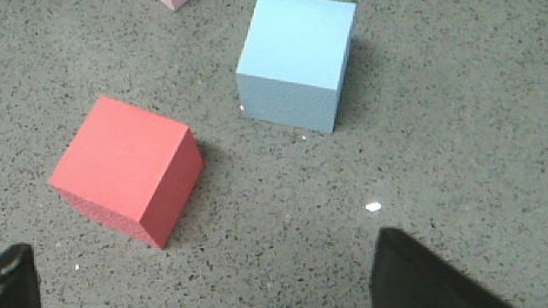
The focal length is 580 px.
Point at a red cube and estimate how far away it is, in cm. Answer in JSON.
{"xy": [131, 165], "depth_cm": 32.2}
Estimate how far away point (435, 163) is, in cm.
35.8
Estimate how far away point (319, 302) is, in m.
0.332
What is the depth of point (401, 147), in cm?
36.5
